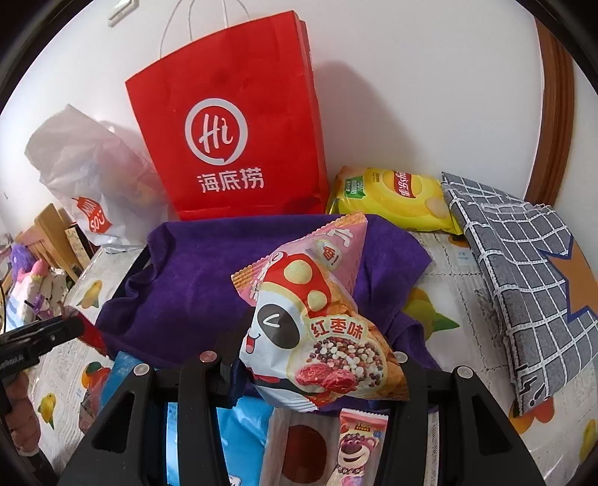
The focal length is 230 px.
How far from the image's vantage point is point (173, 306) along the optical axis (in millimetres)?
242

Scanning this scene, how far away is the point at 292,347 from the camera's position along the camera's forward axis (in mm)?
66

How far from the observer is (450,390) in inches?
2.33

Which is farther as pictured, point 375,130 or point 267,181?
point 375,130

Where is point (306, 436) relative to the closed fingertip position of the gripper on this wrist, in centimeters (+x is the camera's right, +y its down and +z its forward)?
(0.1, 10.5, 0.9)

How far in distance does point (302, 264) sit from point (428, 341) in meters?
0.169

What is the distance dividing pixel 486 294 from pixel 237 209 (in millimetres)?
329

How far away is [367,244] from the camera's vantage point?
0.258 metres

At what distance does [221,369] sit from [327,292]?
0.048 m

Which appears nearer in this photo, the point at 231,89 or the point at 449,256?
the point at 231,89

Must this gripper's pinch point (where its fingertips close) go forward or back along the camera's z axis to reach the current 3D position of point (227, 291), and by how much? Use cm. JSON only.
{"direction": "forward", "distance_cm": 12.2}

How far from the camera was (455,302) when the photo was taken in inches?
7.90

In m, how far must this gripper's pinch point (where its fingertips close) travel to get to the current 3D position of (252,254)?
0.177

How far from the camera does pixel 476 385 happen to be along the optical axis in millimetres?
53

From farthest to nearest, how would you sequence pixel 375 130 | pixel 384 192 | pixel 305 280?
1. pixel 375 130
2. pixel 384 192
3. pixel 305 280

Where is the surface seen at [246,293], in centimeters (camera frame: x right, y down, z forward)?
(-2.9, 2.0, 11.3)

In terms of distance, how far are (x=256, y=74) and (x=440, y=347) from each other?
1.015 feet

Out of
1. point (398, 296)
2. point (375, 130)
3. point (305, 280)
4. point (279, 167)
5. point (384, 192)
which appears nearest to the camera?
point (305, 280)

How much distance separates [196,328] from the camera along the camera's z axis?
0.219 metres

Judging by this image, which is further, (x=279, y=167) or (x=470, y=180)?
(x=470, y=180)

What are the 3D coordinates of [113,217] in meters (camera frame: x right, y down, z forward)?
(-0.308, -0.059, 0.274)

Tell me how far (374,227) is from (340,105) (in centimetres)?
19.7

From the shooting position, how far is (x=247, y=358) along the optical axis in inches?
2.84

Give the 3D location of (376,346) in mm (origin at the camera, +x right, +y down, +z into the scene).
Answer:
(22, 28, 64)

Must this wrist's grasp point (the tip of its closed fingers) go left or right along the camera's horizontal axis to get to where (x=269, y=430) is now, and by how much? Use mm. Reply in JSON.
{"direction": "left", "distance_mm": 21}

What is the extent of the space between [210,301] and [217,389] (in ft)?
0.635

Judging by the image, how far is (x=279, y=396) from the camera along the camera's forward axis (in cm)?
6.9
